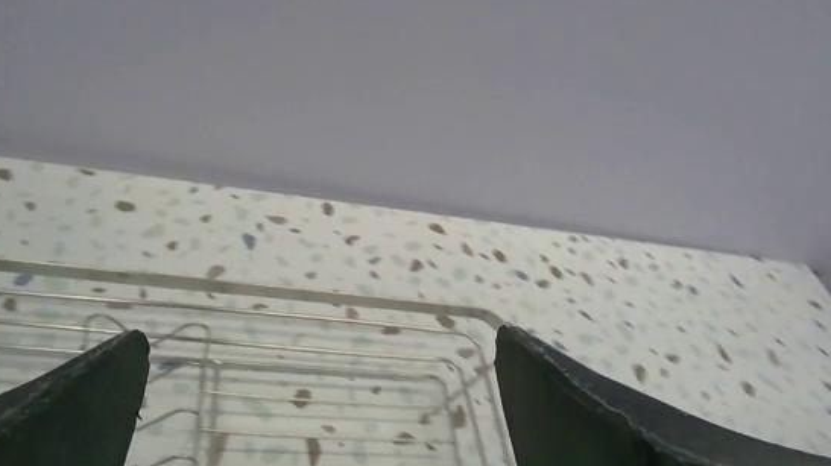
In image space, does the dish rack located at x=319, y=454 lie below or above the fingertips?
Below.
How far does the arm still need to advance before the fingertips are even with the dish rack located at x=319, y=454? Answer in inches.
4.0
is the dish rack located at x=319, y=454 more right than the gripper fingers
Nope.
